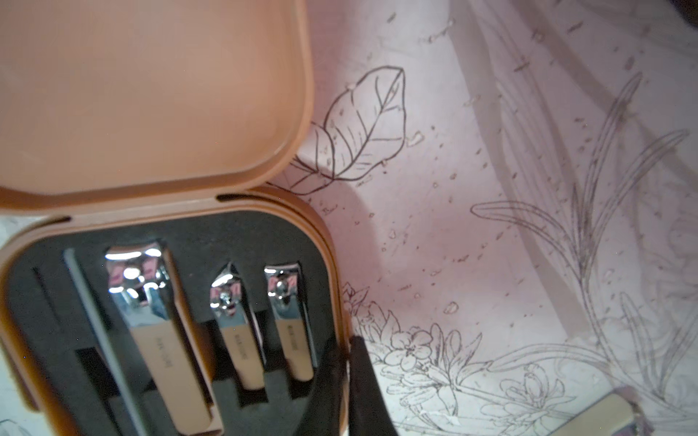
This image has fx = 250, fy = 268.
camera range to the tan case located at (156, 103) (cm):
7.0
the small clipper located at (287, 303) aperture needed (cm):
1.1
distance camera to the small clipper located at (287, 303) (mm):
86
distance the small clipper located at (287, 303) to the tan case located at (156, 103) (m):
0.070
